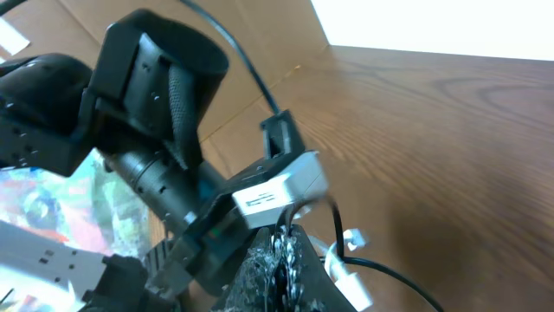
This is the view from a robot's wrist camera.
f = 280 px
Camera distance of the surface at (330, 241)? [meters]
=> Looks like 0.430 meters.
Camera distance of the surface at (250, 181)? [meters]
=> Looks like 0.152 meters.
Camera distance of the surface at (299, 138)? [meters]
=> Looks like 0.176 meters.
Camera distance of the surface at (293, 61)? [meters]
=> Looks like 0.957 meters.
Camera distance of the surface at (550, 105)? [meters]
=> Looks like 0.405 meters.
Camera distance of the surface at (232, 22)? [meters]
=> Looks like 0.840 meters.
